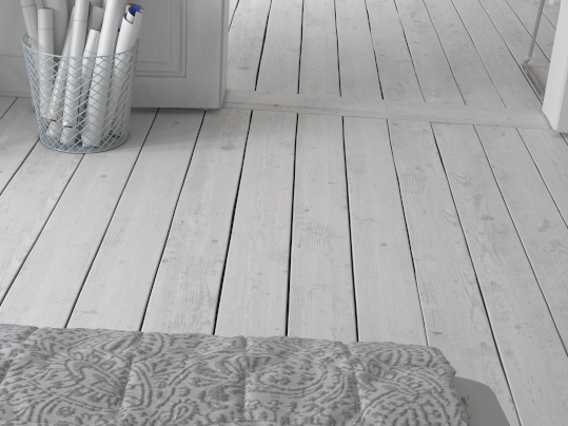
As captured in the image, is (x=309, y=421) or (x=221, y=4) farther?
(x=221, y=4)

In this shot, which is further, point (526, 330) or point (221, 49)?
point (221, 49)

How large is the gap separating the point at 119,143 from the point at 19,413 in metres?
2.21

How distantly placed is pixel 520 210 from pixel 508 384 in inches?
36.4

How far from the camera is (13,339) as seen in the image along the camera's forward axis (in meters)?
1.26

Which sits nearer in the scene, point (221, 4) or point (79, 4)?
point (79, 4)

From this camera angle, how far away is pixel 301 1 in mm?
5091

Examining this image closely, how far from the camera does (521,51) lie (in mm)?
4534

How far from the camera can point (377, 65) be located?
419 cm

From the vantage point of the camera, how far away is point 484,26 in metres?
4.89

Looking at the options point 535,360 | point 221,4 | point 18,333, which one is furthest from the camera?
point 221,4

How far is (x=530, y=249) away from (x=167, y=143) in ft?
4.29

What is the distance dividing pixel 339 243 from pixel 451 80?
1.60 meters

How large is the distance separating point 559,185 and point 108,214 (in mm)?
1506

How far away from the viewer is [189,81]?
11.4 ft

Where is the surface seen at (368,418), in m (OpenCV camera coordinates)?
(0.10, 0.25, 1.15)

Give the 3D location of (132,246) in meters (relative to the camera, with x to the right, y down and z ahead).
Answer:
(-0.42, 0.09, 2.66)

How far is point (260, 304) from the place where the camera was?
2.44 metres

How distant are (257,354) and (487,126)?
2.55 metres

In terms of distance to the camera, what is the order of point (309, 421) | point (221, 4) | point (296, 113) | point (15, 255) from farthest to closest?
point (296, 113) → point (221, 4) → point (15, 255) → point (309, 421)

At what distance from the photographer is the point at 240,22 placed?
4657mm

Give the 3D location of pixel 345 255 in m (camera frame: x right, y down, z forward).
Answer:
(0.18, 0.12, 2.68)

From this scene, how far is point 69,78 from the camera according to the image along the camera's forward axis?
123 inches
